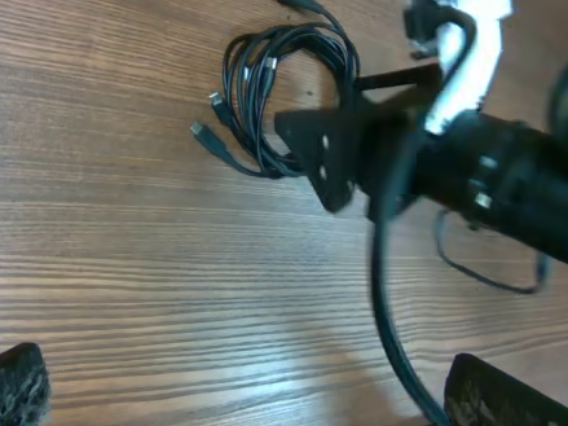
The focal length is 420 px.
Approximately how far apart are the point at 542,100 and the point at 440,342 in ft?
1.082

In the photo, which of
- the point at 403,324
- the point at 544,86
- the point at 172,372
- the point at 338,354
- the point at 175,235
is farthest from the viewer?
the point at 544,86

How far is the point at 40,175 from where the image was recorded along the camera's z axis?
0.259 metres

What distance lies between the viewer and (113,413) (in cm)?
31.6

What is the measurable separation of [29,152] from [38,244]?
0.060m

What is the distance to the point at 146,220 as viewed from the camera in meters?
0.303

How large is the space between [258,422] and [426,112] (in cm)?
32.1

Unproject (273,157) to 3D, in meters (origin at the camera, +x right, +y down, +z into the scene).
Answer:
(-0.009, -0.045, 0.346)

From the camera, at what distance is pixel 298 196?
37.4cm

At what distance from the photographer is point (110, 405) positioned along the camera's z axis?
1.028 feet

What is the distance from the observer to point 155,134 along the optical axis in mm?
296

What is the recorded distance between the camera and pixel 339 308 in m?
0.426

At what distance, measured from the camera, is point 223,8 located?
30.6cm

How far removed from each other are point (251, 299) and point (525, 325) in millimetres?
478

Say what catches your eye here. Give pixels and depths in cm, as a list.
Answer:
- loose silvery plug [203,134]: 31.5 cm

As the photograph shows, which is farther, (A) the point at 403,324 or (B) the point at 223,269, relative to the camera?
(A) the point at 403,324

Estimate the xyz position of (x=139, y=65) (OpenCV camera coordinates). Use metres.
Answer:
(-0.099, -0.101, 0.281)
